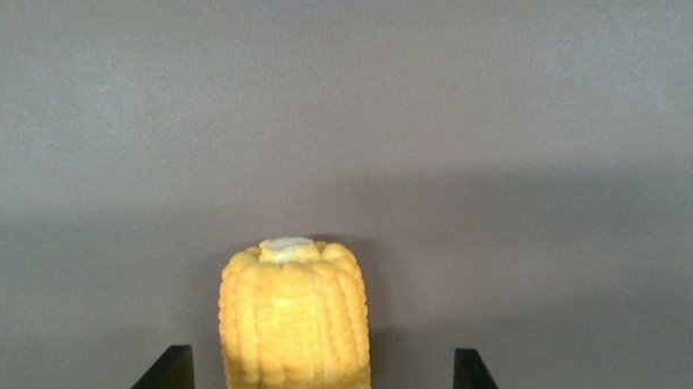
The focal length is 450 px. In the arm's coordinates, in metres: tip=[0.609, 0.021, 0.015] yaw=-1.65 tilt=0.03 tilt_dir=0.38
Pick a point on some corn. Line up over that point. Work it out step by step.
Corn: at (293, 333)
Going straight down, the gripper lands at: (327, 358)
Error right in the picture: about -0.008 m
Error up in the picture: about 0.020 m
Picture right, in the arm's axes = (cos(yaw), sin(yaw)) = (cos(-1.65), sin(-1.65)) = (-0.079, -0.997)
Picture up, in the arm's axes = (-sin(yaw), cos(yaw)) = (0.997, -0.079)
Move = error right * picture right + error up * picture up = -0.008 * (-0.079, -0.997) + 0.020 * (0.997, -0.079) = (0.021, 0.006) m
Target = tip + move = (0.609, 0.021) + (0.021, 0.006) = (0.630, 0.027) m
Length of the move = sqrt(0.021^2 + 0.006^2) = 0.022 m
Lined up before the move (within 0.02 m)? 0.022 >= 0.02, so no
